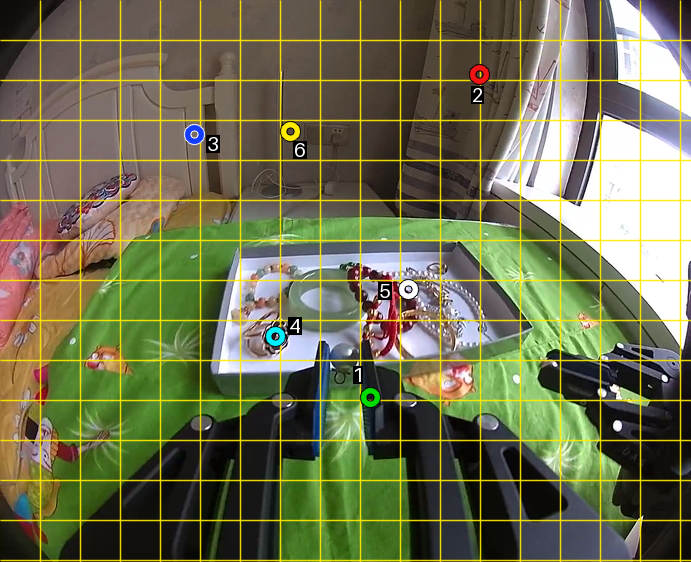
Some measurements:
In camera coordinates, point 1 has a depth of 8.2 centimeters.
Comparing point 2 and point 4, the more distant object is point 2.
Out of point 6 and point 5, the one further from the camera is point 6.
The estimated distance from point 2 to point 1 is 87.0 centimeters.
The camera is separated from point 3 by 76.6 centimeters.
